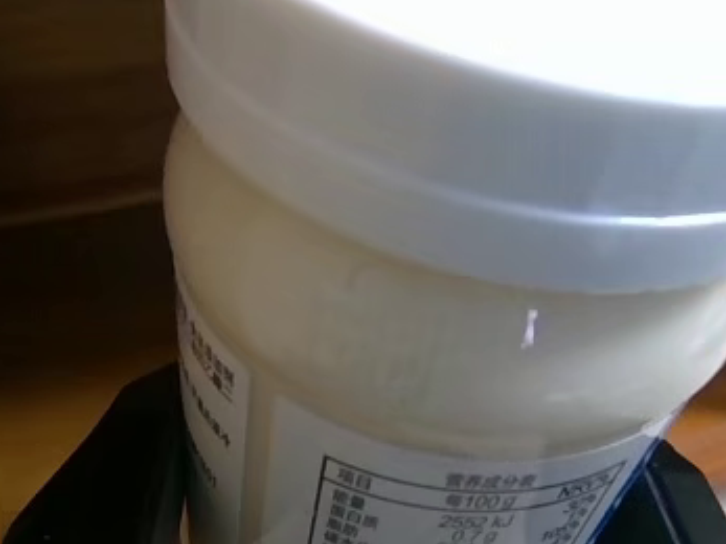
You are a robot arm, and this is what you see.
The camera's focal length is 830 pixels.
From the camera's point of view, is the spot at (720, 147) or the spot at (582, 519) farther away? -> the spot at (582, 519)
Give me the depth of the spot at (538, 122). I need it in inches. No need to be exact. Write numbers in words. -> two inches
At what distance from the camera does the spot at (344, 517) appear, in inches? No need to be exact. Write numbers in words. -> three inches
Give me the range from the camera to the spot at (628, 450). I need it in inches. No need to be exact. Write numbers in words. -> three inches
